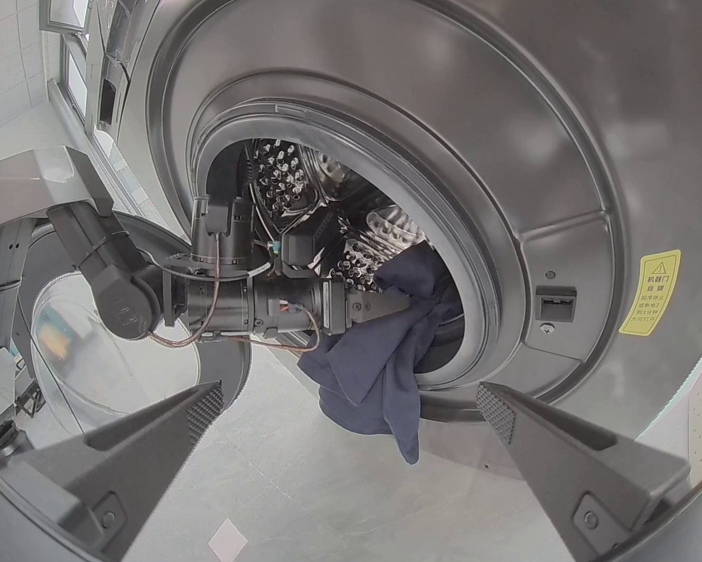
distance camera to point column 251, row 62 - 11.9 cm
distance point column 251, row 62 to point column 507, row 240 - 17.1 cm
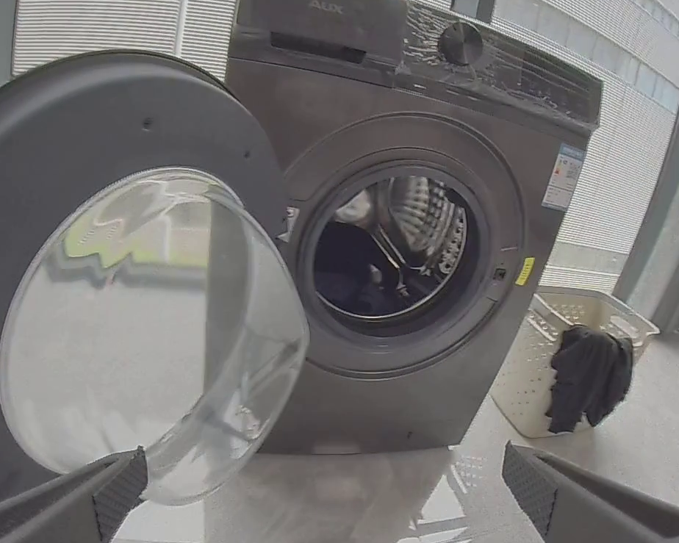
distance camera to point column 273, row 219 - 44.8 cm
distance point column 273, row 219 to point column 127, row 142 - 23.4 cm
